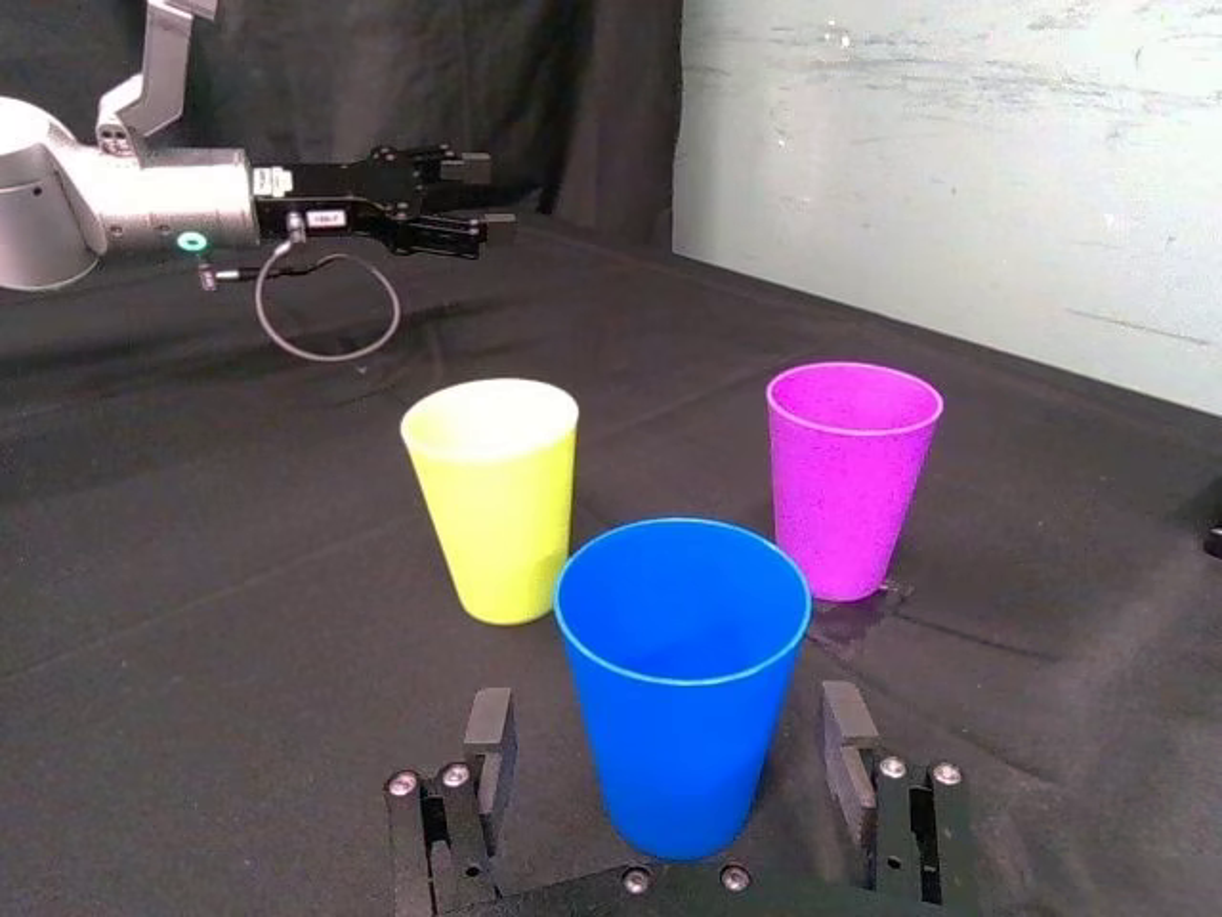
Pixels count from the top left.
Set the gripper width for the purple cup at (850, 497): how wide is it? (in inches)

2.0 in

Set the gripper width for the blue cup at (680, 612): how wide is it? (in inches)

2.2 in

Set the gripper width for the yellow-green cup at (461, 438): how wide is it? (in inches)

2.0 in

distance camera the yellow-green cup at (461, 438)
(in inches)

11.7 in

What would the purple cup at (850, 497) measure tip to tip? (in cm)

9.5 cm

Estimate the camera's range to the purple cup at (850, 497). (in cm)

26.8 cm

